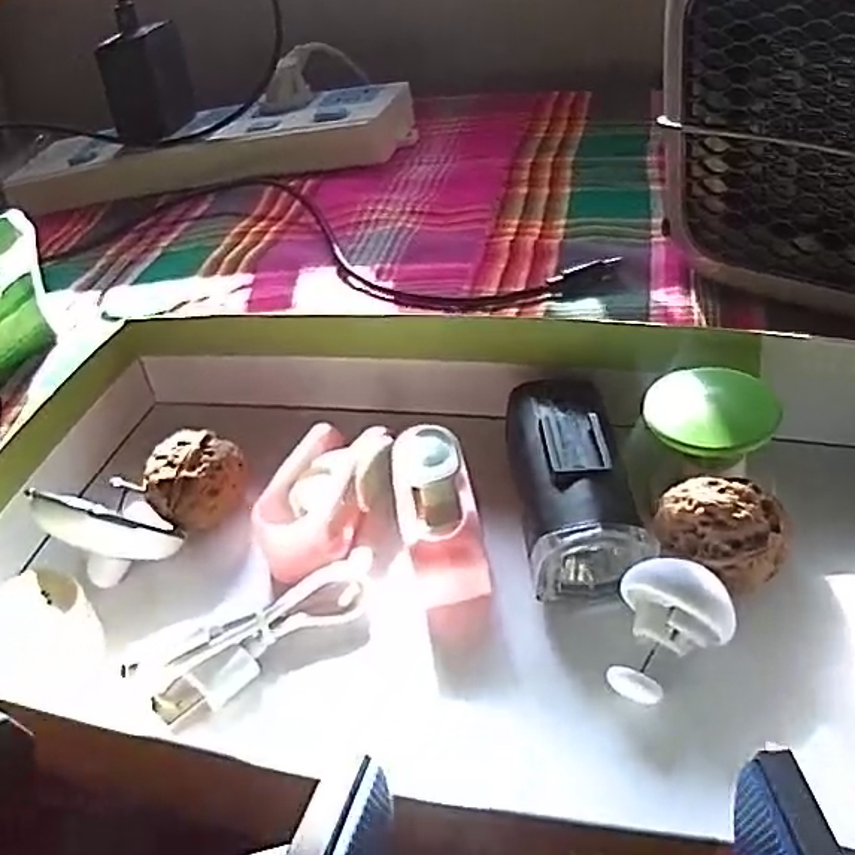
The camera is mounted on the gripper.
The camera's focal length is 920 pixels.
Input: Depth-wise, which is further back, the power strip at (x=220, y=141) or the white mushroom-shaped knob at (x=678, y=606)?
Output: That's the power strip.
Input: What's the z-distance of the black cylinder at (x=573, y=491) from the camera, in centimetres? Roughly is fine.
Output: 21 cm, roughly.
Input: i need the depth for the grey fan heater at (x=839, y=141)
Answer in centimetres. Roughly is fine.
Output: I'd estimate 25 cm.
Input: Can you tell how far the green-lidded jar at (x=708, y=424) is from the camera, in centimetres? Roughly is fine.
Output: About 21 cm from the camera.
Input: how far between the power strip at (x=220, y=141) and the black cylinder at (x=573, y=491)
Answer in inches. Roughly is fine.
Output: About 14 in apart.
